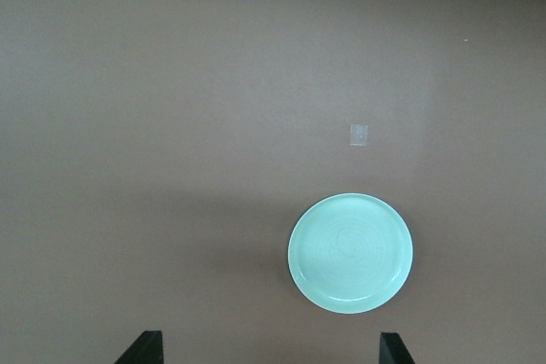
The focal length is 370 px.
In the gripper's forward direction, the gap from the tips to the green plate at [351, 245] measures 0.389 metres.
